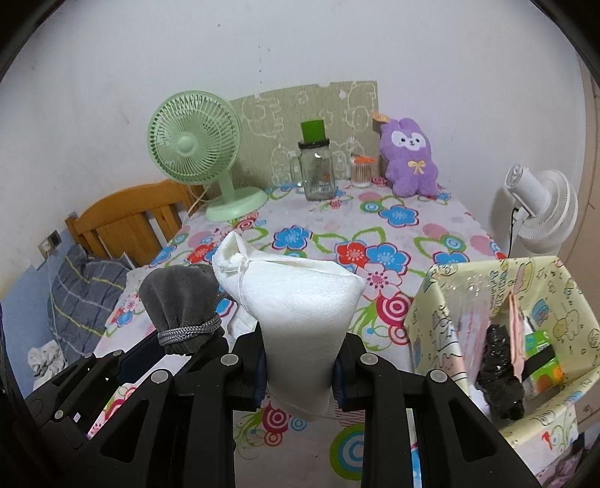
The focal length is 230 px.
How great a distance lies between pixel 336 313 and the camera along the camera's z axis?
80 millimetres

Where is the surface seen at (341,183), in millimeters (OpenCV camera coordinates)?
(120, -201, 603)

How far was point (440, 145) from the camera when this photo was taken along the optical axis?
0.520m

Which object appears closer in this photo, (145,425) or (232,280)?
(145,425)

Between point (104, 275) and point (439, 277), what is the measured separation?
42.52 inches

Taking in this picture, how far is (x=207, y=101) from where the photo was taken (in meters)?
0.342

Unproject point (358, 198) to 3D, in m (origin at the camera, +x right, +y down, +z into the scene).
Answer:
(0.139, -0.137, 0.511)

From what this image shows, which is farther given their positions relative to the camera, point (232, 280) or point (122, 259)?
point (122, 259)

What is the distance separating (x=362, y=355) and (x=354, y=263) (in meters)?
0.268

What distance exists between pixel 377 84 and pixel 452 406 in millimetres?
658

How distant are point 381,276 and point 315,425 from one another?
213mm

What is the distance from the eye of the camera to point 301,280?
9.0 centimetres

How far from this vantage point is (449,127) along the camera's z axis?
48.0cm

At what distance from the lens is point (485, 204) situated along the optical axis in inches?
23.46

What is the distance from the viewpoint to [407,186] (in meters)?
0.467

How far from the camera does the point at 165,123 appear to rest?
1.167 feet

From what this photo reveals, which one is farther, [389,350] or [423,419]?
[389,350]

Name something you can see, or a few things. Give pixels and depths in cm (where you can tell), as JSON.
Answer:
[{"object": "glass jar", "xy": [317, 169]}, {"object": "green fan", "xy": [195, 150], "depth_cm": 39.2}, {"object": "cotton-swab pot", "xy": [362, 175], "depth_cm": 54.1}]
